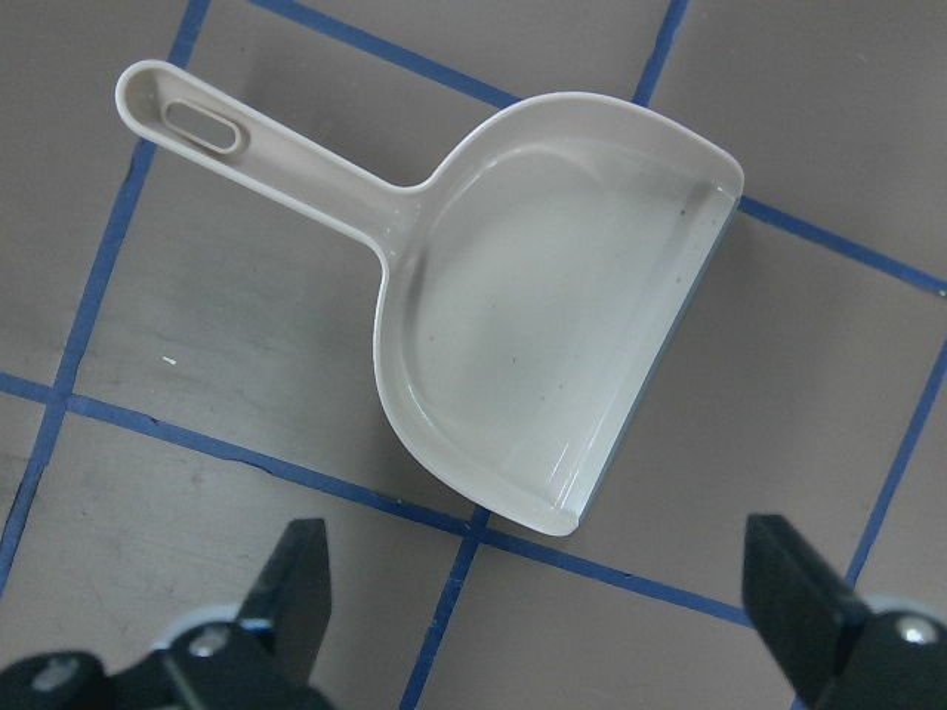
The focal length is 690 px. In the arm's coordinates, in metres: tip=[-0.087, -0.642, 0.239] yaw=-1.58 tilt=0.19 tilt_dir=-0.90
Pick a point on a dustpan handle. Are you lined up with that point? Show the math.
Dustpan handle: pixel (166, 104)
Where the gripper would land: (453, 387)
Gap right in the picture ≈ -0.125 m
Gap up in the picture ≈ 0.135 m
Picture right, in the arm's axes = (cos(yaw), sin(yaw)) = (cos(-1.58), sin(-1.58)) = (-0.009, -1.000)
Picture up, in the arm's axes = (-sin(yaw), cos(yaw)) = (1.000, -0.009)
Move = gap right × picture right + gap up × picture up = -0.125 × (-0.009, -1.000) + 0.135 × (1.000, -0.009) = (0.136, 0.124) m
Goal = tip + move = (-0.087, -0.642) + (0.136, 0.124) = (0.049, -0.518) m
Distance to move = √(0.136² + 0.124²) = 0.184 m
Lined up (within 0.02 m)? 0.184 ≥ 0.02, so no
